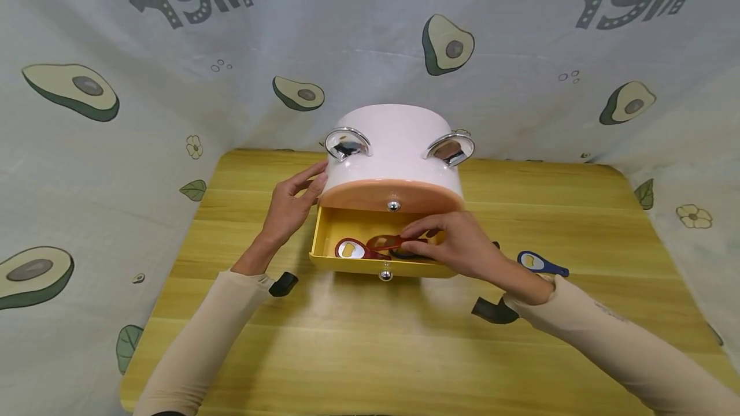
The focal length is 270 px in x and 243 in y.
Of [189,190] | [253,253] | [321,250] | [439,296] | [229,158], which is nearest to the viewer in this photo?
[253,253]

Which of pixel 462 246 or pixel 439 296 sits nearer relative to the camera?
pixel 462 246

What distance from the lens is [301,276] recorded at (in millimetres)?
531

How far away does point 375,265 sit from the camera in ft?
1.344

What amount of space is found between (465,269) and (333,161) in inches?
9.91

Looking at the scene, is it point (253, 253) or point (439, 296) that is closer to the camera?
point (253, 253)

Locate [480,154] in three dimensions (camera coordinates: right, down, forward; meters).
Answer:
(0.294, -0.143, 0.654)

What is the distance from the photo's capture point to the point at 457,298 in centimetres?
51.6

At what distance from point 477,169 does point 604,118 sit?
0.249 metres

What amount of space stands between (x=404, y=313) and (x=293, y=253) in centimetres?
25.2

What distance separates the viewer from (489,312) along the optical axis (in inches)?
13.45

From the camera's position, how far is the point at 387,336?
46.7cm

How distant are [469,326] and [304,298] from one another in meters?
0.306

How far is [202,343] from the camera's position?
32.8cm

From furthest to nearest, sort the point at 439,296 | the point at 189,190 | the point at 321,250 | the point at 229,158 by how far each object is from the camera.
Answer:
the point at 229,158, the point at 189,190, the point at 439,296, the point at 321,250

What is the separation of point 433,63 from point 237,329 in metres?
0.530

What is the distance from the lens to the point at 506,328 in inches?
18.82

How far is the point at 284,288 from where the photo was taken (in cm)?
40.3

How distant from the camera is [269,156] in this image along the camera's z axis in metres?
0.681

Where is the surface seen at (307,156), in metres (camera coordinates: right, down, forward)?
(-0.132, -0.146, 0.688)

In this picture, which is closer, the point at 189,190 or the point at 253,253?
the point at 253,253

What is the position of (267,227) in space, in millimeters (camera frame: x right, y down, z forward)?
(-128, 32, 378)

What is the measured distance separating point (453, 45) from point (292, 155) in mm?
434
